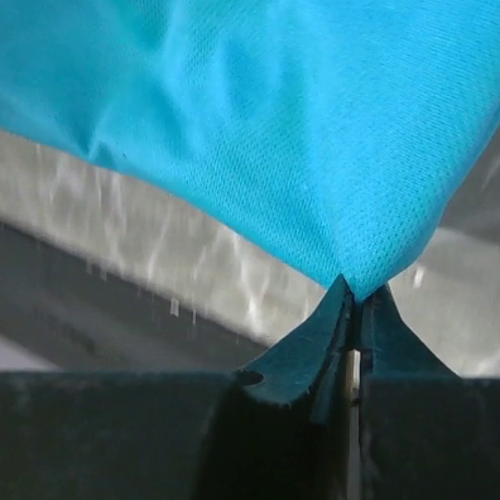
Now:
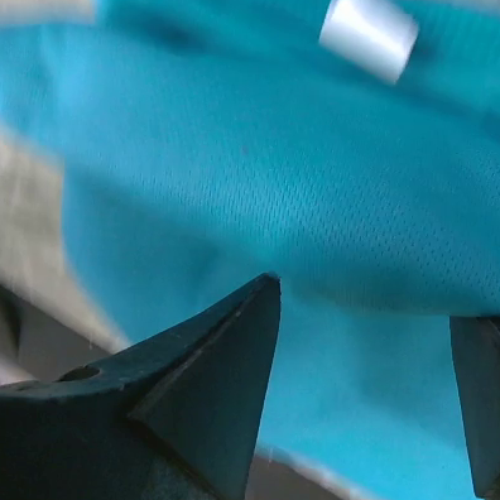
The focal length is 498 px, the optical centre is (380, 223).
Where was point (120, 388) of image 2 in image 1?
on the gripper
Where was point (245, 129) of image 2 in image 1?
out of view
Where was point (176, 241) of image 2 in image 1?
out of view
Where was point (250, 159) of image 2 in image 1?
out of view
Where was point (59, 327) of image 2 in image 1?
out of view
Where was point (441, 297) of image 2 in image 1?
moved
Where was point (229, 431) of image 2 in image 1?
on the gripper
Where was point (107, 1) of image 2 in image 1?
out of view
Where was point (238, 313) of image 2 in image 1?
on the gripper
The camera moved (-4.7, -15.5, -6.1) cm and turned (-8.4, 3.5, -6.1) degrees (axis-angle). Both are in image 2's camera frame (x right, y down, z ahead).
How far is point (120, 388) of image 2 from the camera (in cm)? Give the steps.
Same point in image 1: it moves with the camera, so can't triangulate
Depth ≈ 6.3 cm
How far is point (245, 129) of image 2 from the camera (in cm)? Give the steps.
Same point in image 1: out of view, so can't triangulate
Depth ≈ 12.8 cm
